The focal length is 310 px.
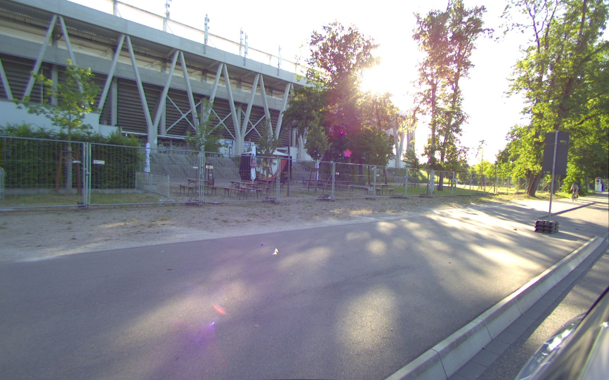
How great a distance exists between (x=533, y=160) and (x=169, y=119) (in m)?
63.9

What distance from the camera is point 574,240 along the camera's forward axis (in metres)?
7.89

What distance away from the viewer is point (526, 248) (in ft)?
22.0

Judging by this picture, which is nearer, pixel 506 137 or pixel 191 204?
pixel 191 204

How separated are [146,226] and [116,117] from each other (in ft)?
183

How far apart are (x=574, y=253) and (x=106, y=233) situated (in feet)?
31.0

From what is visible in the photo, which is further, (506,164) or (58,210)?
(506,164)

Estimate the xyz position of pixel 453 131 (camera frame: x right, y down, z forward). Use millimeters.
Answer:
(16576, -5684, 34111)

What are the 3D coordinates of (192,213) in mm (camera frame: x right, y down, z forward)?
(-3325, 793, 9674)

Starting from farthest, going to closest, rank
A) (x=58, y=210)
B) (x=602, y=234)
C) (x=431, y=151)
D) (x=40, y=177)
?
(x=431, y=151), (x=40, y=177), (x=602, y=234), (x=58, y=210)

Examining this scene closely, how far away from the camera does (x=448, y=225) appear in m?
9.64

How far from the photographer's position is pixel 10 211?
875 centimetres

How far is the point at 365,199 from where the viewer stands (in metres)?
17.8

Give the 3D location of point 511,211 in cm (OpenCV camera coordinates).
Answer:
(1007, 116, 1501)

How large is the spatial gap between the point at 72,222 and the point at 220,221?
3.32m

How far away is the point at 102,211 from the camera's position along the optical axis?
356 inches

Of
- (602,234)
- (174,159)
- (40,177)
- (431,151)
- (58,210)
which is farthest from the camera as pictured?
(174,159)

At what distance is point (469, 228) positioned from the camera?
918cm

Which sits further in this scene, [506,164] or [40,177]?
[506,164]

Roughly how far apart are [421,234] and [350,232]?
5.91 ft

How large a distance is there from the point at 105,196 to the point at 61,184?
2803 mm

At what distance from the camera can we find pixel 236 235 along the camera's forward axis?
22.3 ft

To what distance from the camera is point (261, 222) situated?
27.8 ft
